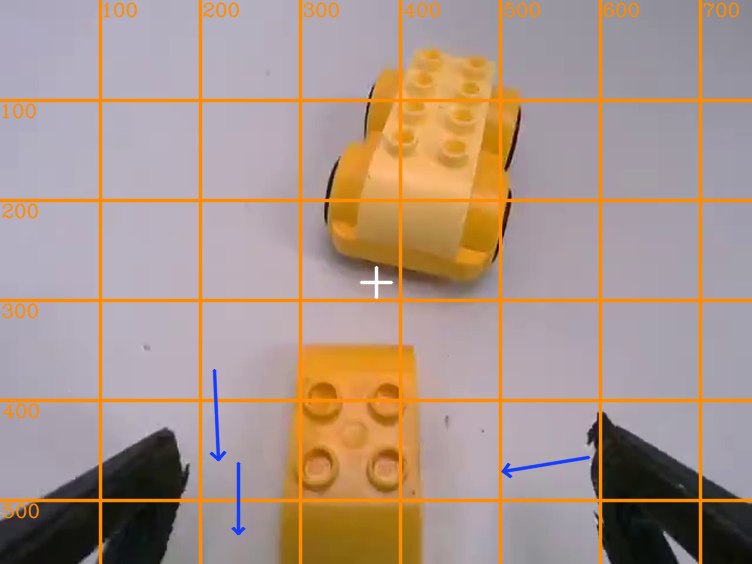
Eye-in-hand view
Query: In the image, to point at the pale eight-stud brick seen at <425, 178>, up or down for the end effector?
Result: Up.
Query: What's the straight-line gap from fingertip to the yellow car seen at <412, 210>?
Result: ~7.3 cm.
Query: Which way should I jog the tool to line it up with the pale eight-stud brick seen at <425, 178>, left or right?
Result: Right.
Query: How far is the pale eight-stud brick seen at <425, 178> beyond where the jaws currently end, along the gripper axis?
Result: ~7.1 cm.
